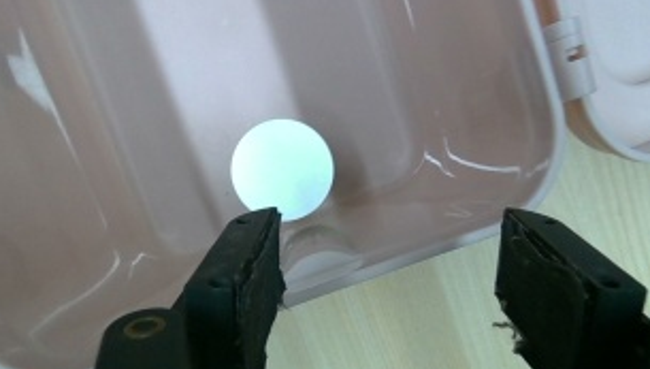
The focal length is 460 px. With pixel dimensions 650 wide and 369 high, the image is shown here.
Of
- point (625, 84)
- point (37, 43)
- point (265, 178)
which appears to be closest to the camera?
point (625, 84)

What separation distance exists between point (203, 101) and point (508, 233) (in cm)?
18.1

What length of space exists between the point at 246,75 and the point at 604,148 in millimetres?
166

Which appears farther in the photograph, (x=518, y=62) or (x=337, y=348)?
(x=337, y=348)

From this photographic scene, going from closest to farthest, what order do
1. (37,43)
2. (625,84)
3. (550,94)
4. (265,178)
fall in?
(550,94) → (625,84) → (265,178) → (37,43)

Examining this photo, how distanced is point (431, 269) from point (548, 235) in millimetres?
169

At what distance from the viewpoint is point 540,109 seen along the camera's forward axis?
121 millimetres

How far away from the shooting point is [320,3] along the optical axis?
237mm

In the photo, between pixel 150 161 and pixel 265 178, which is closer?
pixel 265 178

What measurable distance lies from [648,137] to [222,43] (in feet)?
0.614

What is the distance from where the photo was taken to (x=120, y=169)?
0.235 m

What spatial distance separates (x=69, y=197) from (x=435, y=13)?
20.3 cm

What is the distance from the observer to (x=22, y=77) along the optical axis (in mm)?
231

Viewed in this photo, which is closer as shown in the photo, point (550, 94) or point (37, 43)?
point (550, 94)

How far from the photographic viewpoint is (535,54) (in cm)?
11.9

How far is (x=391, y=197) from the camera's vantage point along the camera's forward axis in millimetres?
242

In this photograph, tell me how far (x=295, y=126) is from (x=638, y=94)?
118mm

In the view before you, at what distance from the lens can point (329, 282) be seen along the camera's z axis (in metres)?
0.112

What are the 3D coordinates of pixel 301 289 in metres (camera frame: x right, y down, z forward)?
(-0.006, 0.026, 0.113)

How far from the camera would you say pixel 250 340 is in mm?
74

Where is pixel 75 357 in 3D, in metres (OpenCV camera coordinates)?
(-0.060, 0.042, 0.112)

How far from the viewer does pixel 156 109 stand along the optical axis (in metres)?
0.235

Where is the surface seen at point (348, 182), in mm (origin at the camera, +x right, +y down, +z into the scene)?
(12, -1, 241)
